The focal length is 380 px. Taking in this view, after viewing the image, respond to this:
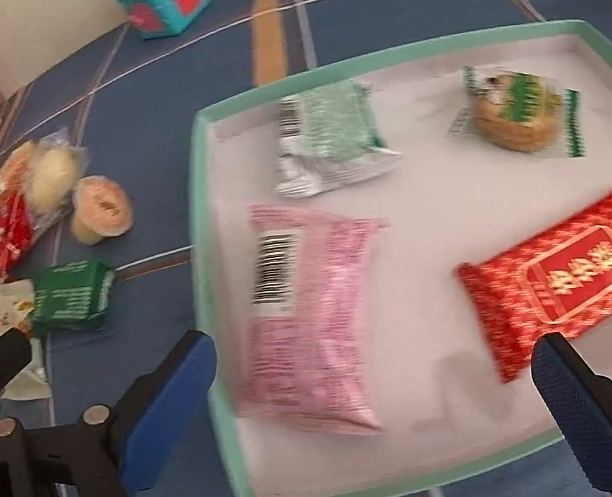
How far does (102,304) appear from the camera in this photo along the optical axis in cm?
21.1

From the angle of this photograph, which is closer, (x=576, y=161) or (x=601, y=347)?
(x=601, y=347)

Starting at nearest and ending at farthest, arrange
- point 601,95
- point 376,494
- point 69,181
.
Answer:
point 376,494
point 601,95
point 69,181

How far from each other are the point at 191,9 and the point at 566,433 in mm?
452

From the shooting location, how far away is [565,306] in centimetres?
14.0

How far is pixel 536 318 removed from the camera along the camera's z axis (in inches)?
5.61

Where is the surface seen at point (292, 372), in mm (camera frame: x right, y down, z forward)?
(-6, 48, 143)

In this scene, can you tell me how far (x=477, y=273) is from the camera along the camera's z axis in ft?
0.525

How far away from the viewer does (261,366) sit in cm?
14.8

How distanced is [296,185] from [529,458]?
0.587 feet

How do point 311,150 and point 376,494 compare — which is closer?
point 376,494

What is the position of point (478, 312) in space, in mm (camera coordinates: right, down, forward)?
(78, 31, 160)

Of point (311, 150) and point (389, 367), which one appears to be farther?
point (311, 150)

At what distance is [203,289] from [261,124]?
123 millimetres

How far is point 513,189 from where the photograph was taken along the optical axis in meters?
0.181

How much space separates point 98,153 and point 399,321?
28.1 cm

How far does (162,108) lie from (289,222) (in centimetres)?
19.3

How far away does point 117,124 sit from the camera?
30.0cm

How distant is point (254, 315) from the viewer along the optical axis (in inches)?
6.23

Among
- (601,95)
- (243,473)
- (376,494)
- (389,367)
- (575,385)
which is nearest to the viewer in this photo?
(575,385)

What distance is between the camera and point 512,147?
0.187 meters

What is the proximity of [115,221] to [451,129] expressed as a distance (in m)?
0.224

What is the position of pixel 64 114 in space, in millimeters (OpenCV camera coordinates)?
(-275, -138, 343)
